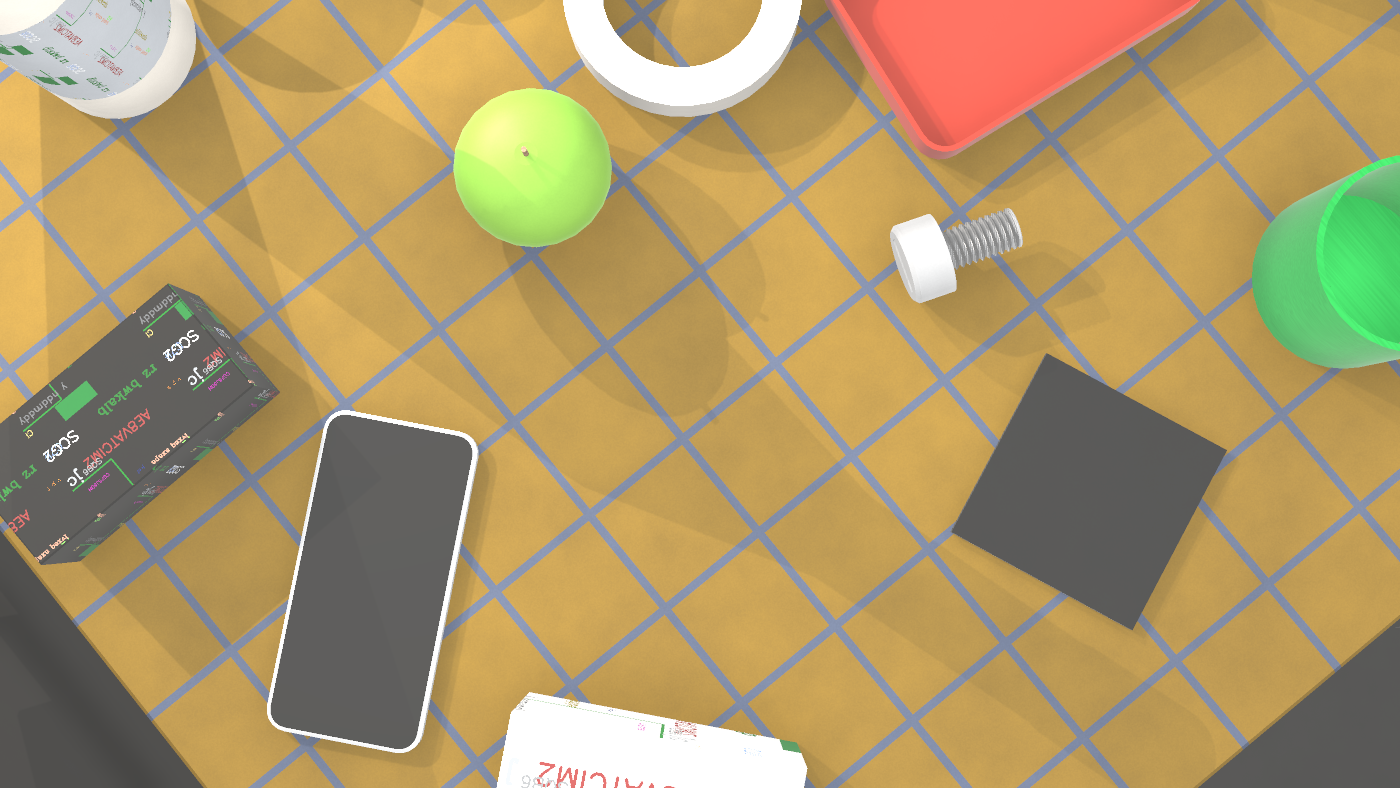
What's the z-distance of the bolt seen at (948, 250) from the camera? 80 centimetres.
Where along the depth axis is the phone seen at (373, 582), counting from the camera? 82 centimetres.
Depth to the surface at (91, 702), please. 86 centimetres.
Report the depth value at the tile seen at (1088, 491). 83 centimetres.
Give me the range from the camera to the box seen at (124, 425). 78 centimetres.
